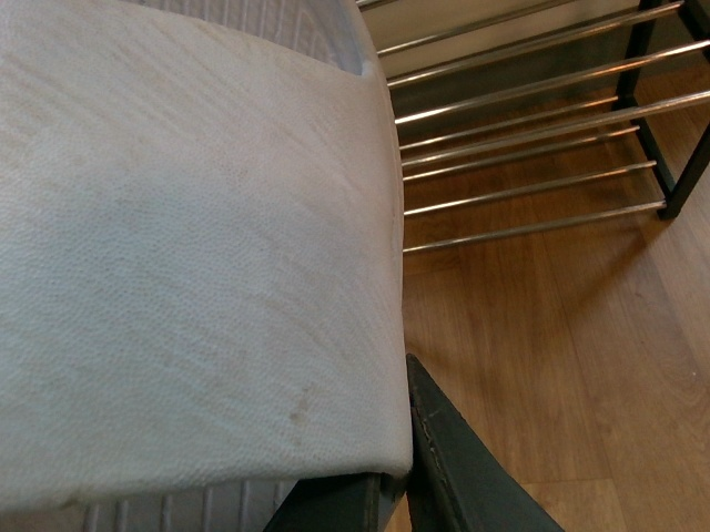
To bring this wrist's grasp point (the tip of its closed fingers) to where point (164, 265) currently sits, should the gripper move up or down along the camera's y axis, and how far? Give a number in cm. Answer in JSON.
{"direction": "up", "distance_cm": 2.3}

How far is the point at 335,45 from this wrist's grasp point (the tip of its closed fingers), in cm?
7.6

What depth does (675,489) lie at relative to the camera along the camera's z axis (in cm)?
41.5

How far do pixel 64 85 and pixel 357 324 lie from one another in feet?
0.180

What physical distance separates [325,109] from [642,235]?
56.8cm

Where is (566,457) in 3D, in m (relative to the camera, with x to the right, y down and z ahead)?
(0.217, 0.191, 0.450)

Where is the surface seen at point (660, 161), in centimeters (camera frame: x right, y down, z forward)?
(37.8, -13.6, 54.2)

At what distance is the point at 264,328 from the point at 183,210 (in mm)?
20

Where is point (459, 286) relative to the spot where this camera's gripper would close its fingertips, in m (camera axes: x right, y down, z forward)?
(0.126, -0.003, 0.465)

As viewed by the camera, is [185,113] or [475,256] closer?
[185,113]

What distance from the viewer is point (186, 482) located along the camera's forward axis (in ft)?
0.180

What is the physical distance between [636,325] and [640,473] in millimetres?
153

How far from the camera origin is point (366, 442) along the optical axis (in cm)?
6.4

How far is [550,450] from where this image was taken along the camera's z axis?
1.495 ft

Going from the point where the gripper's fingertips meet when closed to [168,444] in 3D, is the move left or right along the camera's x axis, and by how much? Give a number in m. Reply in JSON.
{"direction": "left", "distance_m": 0.031}

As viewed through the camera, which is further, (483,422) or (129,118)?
(483,422)

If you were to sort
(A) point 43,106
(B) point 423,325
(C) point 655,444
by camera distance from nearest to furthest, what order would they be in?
(A) point 43,106 → (C) point 655,444 → (B) point 423,325

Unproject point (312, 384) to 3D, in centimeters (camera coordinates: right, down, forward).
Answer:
(-0.6, 1.6, 6.3)

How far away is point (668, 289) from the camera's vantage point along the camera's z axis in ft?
1.610

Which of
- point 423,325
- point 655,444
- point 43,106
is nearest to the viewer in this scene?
point 43,106

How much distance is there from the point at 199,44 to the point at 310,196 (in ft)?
0.101

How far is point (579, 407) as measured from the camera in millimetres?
466

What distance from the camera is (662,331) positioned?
47.4cm

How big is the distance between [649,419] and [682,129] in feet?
1.202

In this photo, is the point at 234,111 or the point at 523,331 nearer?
the point at 234,111

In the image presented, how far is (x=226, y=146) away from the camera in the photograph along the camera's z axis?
6.7 cm

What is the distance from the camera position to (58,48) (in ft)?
0.207
